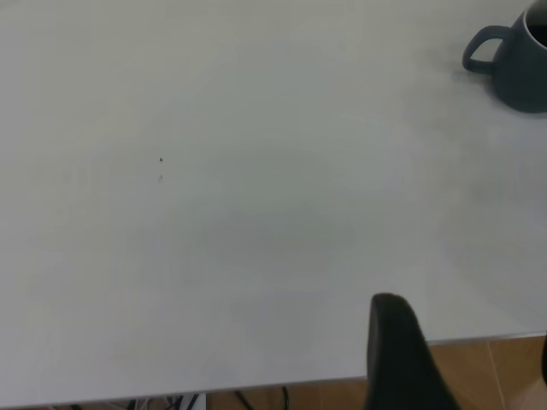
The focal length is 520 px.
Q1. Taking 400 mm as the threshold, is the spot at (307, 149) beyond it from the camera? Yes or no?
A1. Yes.

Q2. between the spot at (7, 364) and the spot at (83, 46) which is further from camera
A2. The spot at (83, 46).

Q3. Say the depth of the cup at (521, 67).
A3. Around 515 mm.

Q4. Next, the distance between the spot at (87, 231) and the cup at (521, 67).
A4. Around 453 mm.

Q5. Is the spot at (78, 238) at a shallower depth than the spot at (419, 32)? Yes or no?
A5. Yes.

